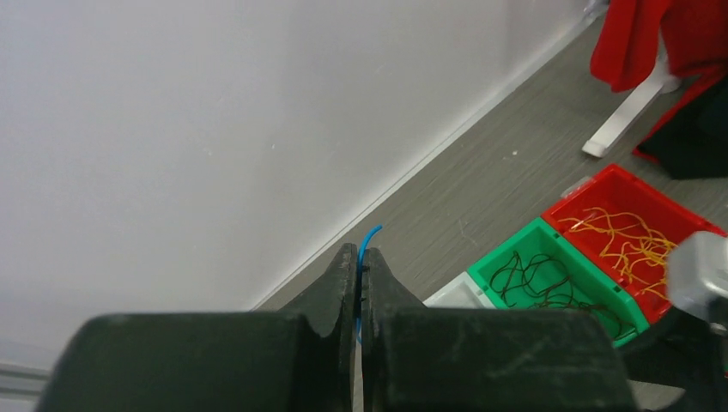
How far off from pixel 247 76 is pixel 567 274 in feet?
1.62

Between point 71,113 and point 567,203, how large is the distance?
0.60m

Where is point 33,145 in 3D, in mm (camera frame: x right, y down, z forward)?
(-352, -67, 391)

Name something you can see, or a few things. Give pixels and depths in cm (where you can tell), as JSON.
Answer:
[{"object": "thin blue cable", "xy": [369, 236]}, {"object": "red bin", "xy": [601, 184], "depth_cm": 48.9}, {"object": "back wall", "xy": [215, 129], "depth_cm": 48.2}]

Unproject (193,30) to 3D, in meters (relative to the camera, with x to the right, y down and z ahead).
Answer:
(-0.189, -0.198, 0.409)

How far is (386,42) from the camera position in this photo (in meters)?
0.54

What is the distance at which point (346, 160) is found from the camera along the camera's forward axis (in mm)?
628

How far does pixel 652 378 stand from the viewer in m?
0.28

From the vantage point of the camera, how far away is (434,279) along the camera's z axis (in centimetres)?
58.5

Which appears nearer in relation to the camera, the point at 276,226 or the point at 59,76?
the point at 59,76

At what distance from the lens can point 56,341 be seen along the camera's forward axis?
1.743 ft

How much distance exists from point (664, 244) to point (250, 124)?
563mm

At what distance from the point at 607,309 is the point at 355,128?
429 millimetres

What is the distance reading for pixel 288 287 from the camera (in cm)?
69.2

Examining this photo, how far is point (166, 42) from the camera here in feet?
1.32

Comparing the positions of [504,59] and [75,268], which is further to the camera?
[504,59]

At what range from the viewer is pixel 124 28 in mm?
376
